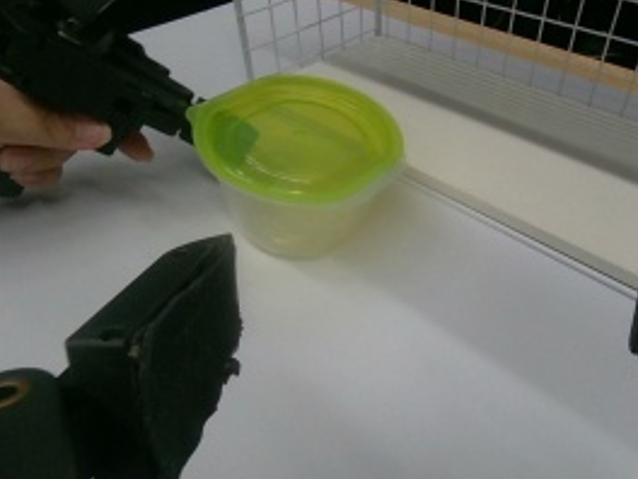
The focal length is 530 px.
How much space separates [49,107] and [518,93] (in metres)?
0.318

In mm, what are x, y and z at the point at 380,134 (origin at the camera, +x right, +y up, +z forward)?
(36, 60, 297)

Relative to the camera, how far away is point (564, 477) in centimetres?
19.5

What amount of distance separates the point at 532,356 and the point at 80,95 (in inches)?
9.97

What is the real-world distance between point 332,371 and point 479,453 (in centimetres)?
7.4

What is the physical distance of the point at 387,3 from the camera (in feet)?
1.970

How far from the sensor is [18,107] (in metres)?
0.281

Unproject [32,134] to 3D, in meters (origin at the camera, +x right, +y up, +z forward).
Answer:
(-0.145, 0.054, 0.289)

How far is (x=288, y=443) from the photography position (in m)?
0.217

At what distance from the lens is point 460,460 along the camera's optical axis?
204 mm

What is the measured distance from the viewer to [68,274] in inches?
11.94

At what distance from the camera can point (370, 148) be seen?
0.296m

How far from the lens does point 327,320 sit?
26.5 cm

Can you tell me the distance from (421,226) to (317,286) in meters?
0.077

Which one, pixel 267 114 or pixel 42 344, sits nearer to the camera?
pixel 42 344

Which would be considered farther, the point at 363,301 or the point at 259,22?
the point at 259,22

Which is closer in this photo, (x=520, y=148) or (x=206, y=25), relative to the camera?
(x=520, y=148)

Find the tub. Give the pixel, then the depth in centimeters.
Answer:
[298,160], 29.4 centimeters
